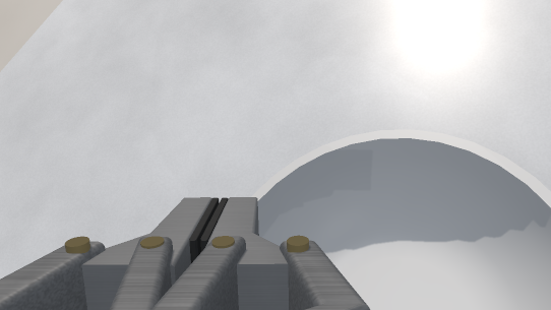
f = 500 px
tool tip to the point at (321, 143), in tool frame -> Right 2.7 cm, then up 0.4 cm, then forward 5.9 cm.
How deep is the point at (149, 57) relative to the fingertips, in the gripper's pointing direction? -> 12.5 cm.
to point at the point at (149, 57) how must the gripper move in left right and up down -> Left 5.9 cm, then up 3.1 cm.
